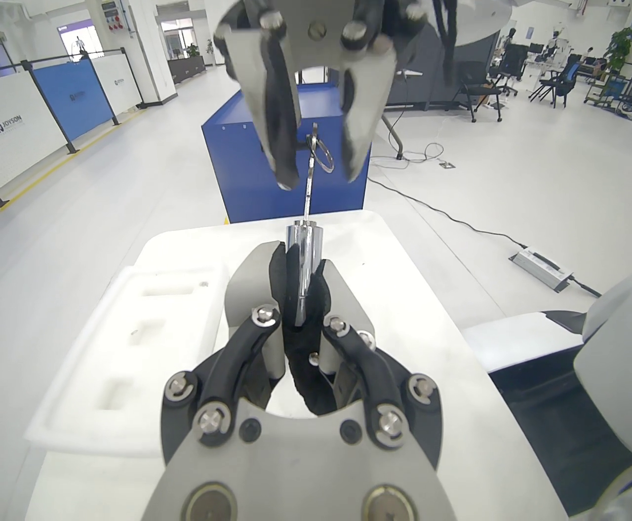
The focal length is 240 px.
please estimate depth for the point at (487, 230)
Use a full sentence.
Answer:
The picture puts the point at (487, 230) at a depth of 5.1 ft.
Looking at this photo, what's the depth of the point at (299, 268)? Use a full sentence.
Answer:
The scene depth at the point at (299, 268) is 0.4 ft.
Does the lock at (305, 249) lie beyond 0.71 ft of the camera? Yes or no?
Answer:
no
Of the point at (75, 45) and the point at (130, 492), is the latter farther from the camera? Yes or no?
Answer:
no
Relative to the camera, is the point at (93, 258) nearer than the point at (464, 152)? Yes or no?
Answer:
yes
